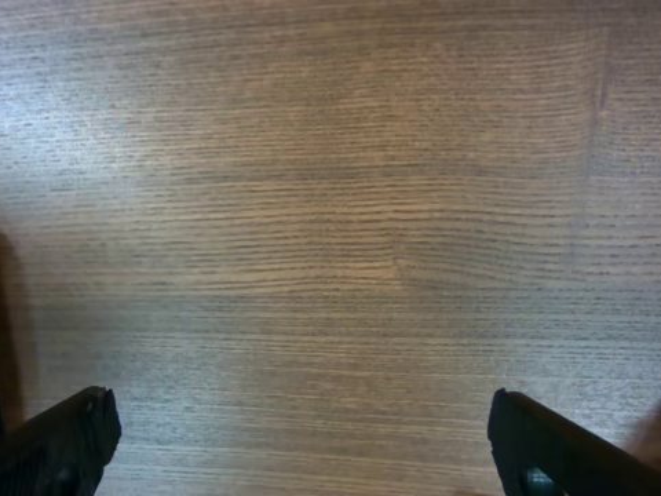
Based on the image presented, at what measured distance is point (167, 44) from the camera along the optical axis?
0.18m

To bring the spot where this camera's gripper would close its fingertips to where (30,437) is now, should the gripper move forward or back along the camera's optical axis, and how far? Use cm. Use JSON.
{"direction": "back", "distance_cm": 2.9}

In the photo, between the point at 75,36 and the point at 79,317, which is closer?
the point at 75,36

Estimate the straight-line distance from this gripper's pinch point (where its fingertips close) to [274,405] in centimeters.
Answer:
13.2

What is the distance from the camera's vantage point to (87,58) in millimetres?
183

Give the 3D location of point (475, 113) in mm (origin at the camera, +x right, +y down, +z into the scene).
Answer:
(59, -54, 184)

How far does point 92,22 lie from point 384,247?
0.16 metres

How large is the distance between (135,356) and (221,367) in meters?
0.04

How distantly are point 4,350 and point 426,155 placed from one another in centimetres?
22.7

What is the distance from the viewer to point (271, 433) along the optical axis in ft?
0.73

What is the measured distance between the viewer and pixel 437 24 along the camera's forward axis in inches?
6.97

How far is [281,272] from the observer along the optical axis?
202 mm

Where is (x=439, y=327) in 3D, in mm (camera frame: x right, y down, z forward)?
(49, 36, 206)

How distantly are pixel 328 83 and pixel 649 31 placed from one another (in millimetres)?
123

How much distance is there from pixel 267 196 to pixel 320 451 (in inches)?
5.10

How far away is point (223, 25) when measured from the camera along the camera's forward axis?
17.9 centimetres

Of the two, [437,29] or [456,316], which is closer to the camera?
[437,29]

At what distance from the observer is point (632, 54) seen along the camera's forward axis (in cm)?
17.8

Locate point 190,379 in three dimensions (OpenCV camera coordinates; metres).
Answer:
(-0.069, 0.065, 0.217)

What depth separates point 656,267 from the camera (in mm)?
197

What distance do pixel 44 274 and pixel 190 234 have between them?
7.7 cm

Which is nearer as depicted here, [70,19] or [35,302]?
[70,19]

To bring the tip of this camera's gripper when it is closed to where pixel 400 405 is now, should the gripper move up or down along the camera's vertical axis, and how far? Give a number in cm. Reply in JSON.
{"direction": "down", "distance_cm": 4.1}

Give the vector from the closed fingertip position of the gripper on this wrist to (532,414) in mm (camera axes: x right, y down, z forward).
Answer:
(42, -5, -12)

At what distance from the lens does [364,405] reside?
0.710 ft
